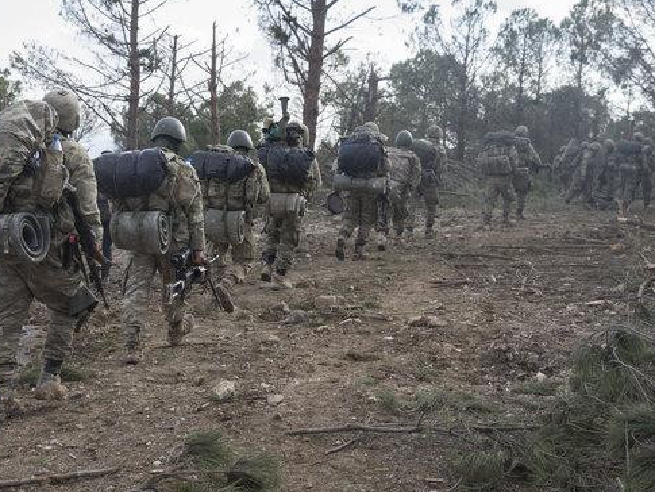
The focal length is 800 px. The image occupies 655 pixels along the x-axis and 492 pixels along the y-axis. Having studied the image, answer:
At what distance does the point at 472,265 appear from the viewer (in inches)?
439

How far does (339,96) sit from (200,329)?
1596 cm

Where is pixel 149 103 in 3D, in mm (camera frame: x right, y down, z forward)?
(-3901, -3119, 17154)

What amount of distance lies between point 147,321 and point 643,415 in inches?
210

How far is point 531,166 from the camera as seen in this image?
1731cm

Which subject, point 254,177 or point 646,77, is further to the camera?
point 646,77

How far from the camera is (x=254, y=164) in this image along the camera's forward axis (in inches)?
338

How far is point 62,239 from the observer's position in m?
5.02

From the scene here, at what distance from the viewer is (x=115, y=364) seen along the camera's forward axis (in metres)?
6.13

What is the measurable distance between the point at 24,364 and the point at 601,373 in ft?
13.8

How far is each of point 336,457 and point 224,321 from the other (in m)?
3.71

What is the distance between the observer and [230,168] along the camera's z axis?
834cm

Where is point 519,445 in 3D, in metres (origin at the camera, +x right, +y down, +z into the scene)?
(0.93, 0.97, 4.04)

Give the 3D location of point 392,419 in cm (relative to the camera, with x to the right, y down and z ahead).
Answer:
(37, 101, 477)

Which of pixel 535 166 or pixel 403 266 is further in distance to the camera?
pixel 535 166

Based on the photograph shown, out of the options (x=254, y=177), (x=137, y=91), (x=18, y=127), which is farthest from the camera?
(x=137, y=91)

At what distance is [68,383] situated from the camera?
5.62 m

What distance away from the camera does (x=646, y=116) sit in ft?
119

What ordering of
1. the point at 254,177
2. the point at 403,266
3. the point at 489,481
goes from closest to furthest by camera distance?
the point at 489,481
the point at 254,177
the point at 403,266

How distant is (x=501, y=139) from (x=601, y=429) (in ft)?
40.0

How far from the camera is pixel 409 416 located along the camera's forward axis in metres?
4.79

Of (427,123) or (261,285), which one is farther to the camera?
(427,123)

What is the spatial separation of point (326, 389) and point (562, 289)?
464cm
